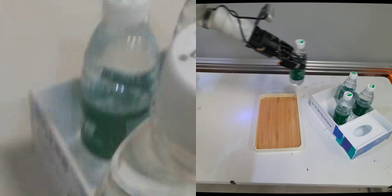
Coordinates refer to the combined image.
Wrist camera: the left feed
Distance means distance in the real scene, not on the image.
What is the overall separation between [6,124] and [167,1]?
26.5 centimetres

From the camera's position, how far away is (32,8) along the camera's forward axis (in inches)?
26.87

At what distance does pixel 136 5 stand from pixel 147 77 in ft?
0.210

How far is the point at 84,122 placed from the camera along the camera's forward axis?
0.469m

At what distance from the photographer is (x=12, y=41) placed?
0.640 metres

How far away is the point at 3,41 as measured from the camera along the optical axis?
0.639 metres

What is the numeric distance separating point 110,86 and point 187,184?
28.7 centimetres

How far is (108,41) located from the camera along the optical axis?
16.14 inches

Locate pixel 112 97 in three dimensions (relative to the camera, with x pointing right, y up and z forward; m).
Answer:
(0.011, 0.000, 0.432)

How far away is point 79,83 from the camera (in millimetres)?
500

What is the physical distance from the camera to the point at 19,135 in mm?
544

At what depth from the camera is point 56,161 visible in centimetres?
46.5

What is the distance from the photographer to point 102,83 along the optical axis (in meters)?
0.428

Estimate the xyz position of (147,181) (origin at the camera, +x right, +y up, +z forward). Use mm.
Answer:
(13, -21, 147)

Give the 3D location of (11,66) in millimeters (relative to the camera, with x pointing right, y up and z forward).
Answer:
(-92, 34, 612)
